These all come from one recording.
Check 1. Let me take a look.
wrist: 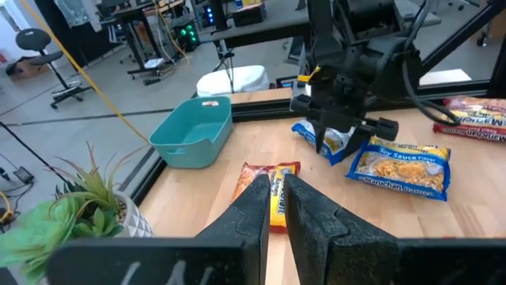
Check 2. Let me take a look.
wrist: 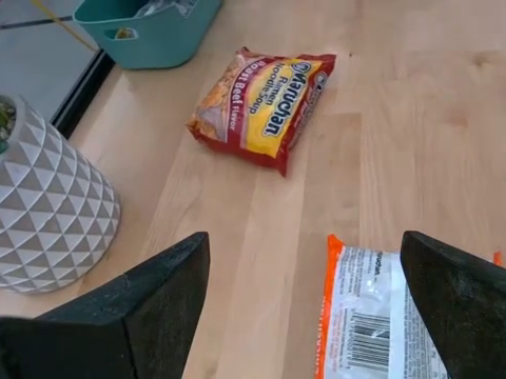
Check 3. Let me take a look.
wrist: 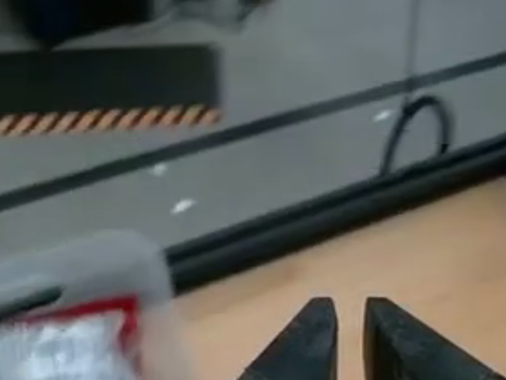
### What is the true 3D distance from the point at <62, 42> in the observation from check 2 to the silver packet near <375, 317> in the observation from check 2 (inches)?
116.4

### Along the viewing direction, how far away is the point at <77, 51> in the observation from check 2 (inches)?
94.4

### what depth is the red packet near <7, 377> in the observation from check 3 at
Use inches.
7.8

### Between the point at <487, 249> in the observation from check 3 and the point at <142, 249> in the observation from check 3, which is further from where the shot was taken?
point at <487, 249> in the observation from check 3

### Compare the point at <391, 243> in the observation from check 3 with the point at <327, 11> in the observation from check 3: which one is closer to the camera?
point at <391, 243> in the observation from check 3

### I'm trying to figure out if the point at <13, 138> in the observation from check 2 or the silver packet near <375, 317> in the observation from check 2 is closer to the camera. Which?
silver packet near <375, 317> in the observation from check 2

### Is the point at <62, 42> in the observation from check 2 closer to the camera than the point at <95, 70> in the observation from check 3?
no

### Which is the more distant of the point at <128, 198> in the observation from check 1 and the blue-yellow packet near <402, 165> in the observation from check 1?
blue-yellow packet near <402, 165> in the observation from check 1

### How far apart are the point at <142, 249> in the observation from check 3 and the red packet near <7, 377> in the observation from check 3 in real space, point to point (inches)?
2.8

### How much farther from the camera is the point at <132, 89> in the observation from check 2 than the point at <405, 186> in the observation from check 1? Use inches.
2.9

